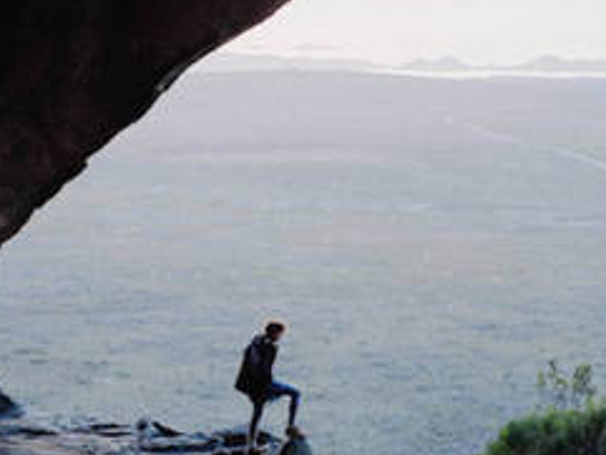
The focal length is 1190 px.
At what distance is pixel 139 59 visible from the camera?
19190 millimetres

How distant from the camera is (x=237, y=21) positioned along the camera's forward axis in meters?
19.0

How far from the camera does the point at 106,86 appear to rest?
19636 mm

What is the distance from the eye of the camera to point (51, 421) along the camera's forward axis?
20.8m

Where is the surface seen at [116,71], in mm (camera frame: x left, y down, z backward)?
(3023, -2533, -19400)

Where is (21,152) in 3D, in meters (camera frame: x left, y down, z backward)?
(4.82, -1.29, -20.44)

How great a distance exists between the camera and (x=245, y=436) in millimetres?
19737

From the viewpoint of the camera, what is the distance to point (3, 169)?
67.6ft

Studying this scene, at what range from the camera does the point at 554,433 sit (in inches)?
969

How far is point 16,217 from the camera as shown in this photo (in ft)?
71.7

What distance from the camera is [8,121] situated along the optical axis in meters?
19.6
